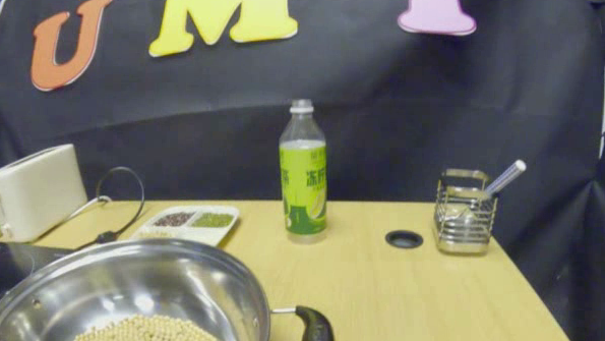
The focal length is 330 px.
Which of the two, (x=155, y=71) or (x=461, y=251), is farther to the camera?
(x=155, y=71)

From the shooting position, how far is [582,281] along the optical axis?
563 millimetres

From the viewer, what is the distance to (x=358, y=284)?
342 millimetres

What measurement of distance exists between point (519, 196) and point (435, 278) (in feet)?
1.63

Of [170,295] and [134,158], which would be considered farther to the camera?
[134,158]

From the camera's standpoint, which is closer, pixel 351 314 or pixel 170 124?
pixel 351 314

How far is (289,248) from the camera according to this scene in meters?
0.43

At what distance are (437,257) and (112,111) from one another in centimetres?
82.5

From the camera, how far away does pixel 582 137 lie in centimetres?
59.7

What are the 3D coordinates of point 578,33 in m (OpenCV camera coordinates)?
(0.650, -0.449, 0.532)

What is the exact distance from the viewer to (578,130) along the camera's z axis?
0.60 m

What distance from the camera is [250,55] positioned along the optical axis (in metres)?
0.69

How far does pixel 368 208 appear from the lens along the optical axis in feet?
1.86

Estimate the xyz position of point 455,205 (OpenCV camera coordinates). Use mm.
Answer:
(199, 46, 392)

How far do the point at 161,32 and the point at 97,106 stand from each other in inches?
10.57

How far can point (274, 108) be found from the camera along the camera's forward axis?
706mm

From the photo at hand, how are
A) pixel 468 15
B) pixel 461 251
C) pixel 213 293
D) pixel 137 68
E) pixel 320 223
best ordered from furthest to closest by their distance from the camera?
1. pixel 137 68
2. pixel 468 15
3. pixel 320 223
4. pixel 461 251
5. pixel 213 293

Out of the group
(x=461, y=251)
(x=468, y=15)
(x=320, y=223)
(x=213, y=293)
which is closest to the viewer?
(x=213, y=293)

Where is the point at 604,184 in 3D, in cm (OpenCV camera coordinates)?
(72.4, -0.7, 54.4)

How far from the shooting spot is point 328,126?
70.3cm

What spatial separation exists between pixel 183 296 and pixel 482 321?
301 mm

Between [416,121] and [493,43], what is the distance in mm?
291

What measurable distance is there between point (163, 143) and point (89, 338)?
59.0cm
